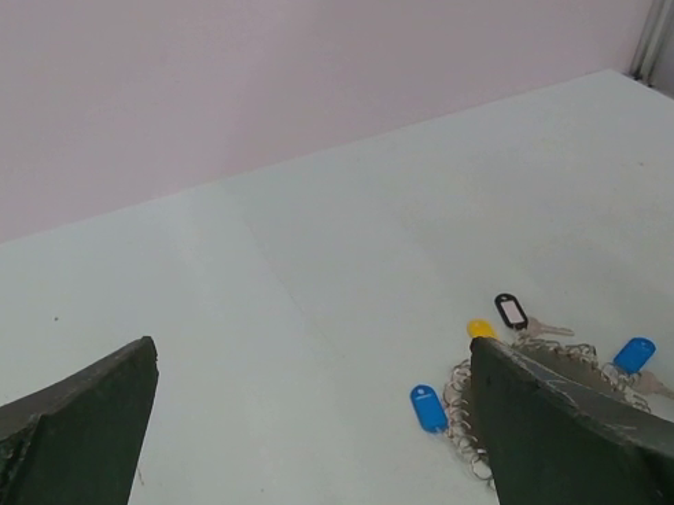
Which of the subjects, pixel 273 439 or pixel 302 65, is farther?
pixel 302 65

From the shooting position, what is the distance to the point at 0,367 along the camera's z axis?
0.518 m

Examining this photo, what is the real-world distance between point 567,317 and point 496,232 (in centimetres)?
14.1

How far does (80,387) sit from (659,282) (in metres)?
0.601

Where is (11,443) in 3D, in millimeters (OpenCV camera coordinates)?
(-49, 29, 77)

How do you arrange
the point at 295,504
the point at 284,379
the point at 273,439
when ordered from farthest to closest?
the point at 284,379 → the point at 273,439 → the point at 295,504

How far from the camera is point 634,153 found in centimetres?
74.1

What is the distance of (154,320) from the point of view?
558mm

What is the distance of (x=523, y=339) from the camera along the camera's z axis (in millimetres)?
518

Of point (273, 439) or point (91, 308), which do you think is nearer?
point (273, 439)

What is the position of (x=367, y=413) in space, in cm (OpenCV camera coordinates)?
(2.6, 14.1, 46.3)

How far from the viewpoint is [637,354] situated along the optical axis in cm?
49.2

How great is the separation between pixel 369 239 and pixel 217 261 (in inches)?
7.10

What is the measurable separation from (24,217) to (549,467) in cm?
72.0

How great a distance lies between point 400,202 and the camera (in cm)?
68.8

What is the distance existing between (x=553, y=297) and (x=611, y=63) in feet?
1.881

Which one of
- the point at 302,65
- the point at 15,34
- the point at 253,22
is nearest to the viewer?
the point at 15,34

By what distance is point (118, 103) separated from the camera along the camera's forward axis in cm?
63.1

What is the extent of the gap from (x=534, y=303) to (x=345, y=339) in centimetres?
19.8

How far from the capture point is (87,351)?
529mm

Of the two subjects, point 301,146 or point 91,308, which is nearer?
point 91,308

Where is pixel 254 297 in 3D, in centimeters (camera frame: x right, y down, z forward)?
(-8.9, 4.9, 57.6)

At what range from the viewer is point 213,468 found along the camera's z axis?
430mm
